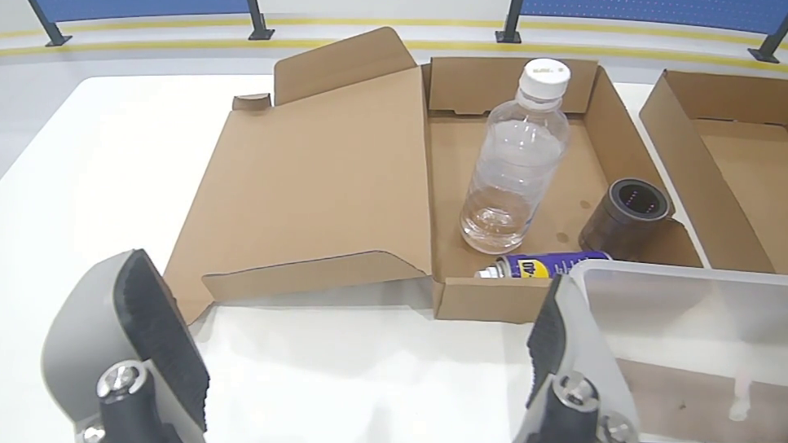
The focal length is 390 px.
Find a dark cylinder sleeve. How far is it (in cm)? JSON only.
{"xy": [634, 207], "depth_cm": 35.2}
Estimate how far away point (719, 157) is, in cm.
44.9
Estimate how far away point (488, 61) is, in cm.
46.9
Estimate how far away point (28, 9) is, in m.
2.44
